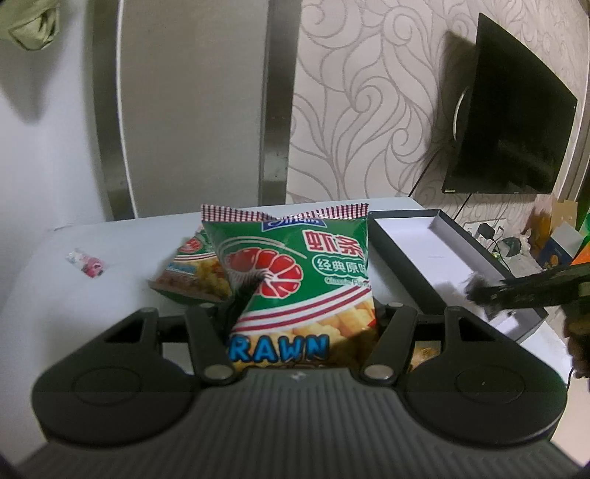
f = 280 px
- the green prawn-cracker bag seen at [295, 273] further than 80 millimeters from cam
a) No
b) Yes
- b) Yes
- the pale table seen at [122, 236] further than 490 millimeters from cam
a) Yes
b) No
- b) No
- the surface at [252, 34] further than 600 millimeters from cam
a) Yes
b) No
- b) No
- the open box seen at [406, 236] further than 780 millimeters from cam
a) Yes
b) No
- b) No
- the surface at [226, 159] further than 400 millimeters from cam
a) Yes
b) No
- a) Yes
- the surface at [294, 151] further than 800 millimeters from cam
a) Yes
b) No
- b) No
